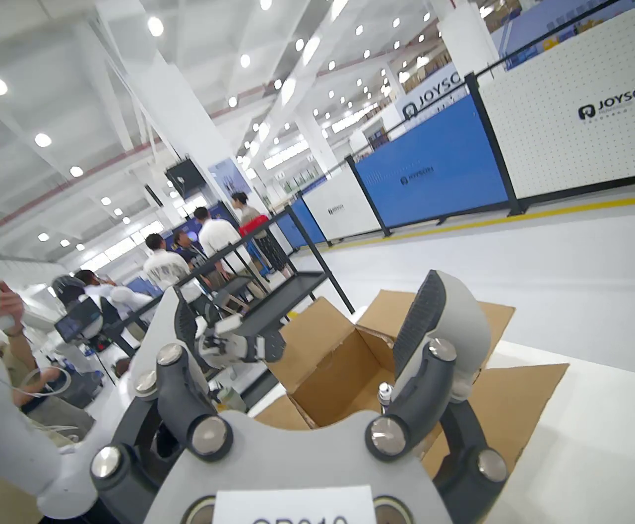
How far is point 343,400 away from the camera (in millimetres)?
571

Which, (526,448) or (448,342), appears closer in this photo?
(448,342)

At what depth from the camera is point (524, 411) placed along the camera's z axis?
0.697ft

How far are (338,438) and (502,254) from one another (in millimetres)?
2070

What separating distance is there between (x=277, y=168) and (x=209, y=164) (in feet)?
8.00

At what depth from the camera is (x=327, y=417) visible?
1.808ft

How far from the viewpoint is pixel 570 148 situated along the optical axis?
5.034ft

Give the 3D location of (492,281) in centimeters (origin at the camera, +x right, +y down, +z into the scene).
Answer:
(114.0, 14.8, 148.9)

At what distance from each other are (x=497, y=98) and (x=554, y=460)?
228.6 cm

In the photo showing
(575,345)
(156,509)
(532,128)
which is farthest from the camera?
(532,128)

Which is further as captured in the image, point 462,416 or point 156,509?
point 462,416

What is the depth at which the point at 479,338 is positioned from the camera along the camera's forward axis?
78mm

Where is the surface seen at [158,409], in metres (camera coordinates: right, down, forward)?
(-0.044, 0.043, 0.067)

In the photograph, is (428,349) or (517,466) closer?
(428,349)

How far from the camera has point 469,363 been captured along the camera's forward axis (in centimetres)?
7.7

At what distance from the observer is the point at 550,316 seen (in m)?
1.09

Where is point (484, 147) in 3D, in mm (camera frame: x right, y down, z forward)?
(1407, -904, 1888)

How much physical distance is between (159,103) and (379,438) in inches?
171.91

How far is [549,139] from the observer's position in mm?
1598

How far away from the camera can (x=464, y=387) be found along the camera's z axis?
0.249ft

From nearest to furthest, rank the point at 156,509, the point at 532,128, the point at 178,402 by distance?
1. the point at 156,509
2. the point at 178,402
3. the point at 532,128

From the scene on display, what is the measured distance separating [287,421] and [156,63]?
4.59m

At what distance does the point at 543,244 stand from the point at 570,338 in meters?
0.80
